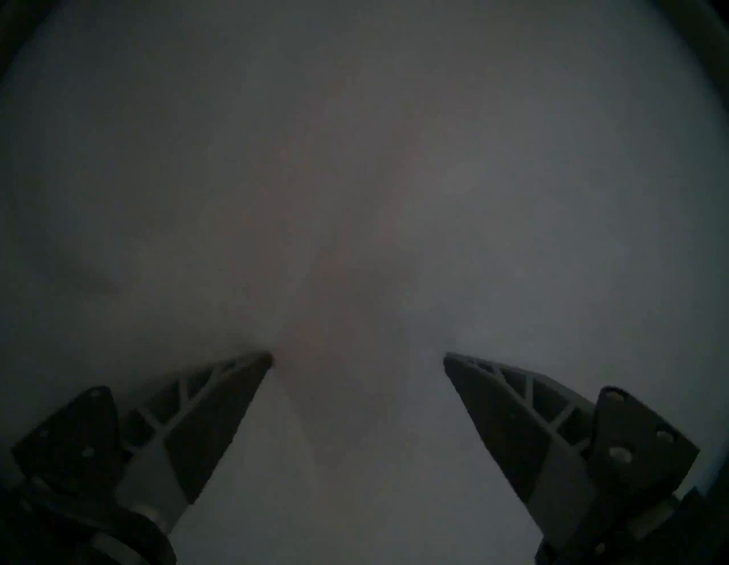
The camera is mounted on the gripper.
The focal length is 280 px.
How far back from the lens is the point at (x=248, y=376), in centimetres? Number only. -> 9.9
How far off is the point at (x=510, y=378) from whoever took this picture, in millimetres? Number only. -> 84
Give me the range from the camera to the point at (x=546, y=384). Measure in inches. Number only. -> 2.9
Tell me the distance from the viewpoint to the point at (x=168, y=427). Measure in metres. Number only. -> 0.059
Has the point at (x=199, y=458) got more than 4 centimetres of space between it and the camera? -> Yes
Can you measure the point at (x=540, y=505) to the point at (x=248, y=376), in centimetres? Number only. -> 9.9
